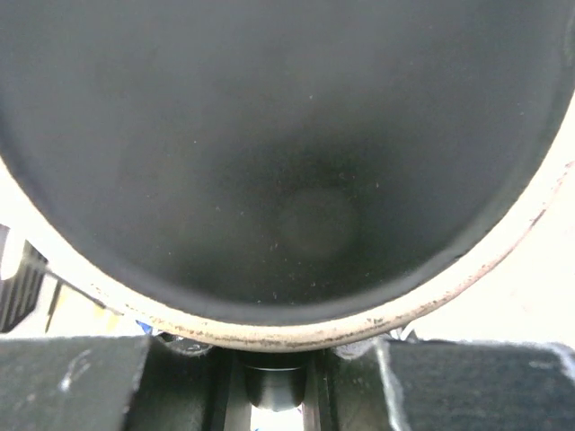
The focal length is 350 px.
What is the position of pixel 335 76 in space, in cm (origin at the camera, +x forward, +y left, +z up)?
(6.3, -0.9, 2.5)

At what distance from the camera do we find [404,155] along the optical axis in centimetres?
6.3

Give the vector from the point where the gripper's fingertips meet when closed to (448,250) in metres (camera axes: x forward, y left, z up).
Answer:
(-0.087, -0.032, 0.015)

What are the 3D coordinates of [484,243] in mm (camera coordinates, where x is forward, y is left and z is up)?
(62, -35, -4)

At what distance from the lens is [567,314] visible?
344mm

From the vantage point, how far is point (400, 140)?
0.063 m

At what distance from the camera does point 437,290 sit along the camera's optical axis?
0.061 m

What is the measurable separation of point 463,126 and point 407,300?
0.106 feet

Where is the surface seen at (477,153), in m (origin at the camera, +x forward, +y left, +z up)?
(0.062, -0.034, 0.011)

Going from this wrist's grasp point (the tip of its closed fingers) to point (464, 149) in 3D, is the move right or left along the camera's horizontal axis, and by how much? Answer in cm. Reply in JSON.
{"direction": "right", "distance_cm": 3.5}

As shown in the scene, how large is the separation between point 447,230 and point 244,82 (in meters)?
0.045

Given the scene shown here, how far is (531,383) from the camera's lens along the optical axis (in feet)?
0.104

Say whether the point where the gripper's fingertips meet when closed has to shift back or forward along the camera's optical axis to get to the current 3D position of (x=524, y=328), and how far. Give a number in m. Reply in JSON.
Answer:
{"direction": "forward", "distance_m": 0.231}

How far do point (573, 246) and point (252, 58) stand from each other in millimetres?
437

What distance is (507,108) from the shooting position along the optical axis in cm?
6.0

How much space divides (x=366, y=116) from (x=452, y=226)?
0.025m

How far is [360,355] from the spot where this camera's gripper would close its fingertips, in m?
0.117

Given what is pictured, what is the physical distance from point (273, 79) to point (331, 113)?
1.2cm

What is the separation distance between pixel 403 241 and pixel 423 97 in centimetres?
2.6

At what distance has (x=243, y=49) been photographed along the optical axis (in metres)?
0.062

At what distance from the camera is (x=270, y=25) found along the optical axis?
0.200 feet

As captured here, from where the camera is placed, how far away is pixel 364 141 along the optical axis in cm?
6.4
